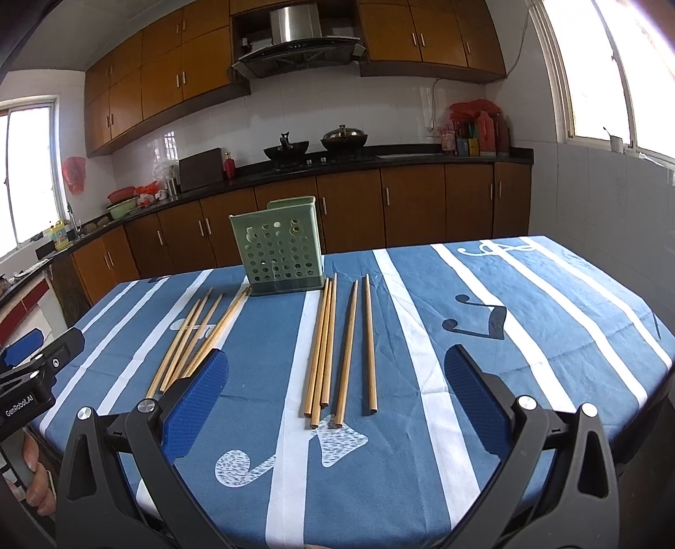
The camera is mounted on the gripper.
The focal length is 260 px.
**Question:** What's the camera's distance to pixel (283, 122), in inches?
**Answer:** 69.7 in

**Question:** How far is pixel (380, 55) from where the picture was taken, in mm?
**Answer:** 1259 mm

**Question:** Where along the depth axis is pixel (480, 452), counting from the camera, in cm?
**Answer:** 15.2 cm

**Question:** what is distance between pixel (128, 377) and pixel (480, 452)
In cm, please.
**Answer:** 42.3 cm

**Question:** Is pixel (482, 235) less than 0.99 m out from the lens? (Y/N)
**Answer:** N

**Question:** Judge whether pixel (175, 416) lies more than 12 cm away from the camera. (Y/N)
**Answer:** N

